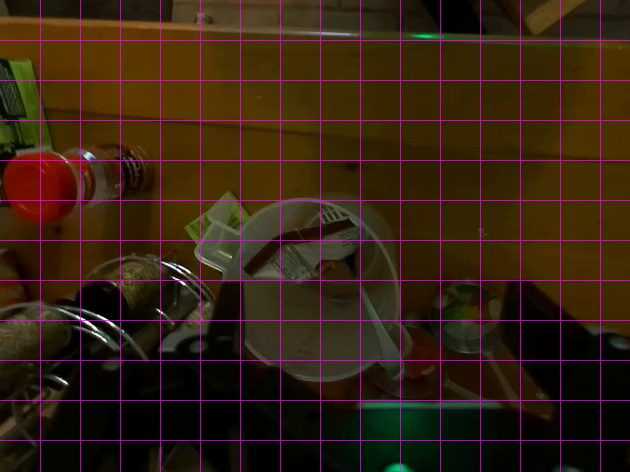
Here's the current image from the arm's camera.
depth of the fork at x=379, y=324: 344 mm
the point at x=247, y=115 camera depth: 442 mm
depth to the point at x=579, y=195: 395 mm
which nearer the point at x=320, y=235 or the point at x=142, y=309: The point at x=320, y=235
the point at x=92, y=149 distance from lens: 411 mm
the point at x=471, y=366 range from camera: 448 mm
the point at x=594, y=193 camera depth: 392 mm
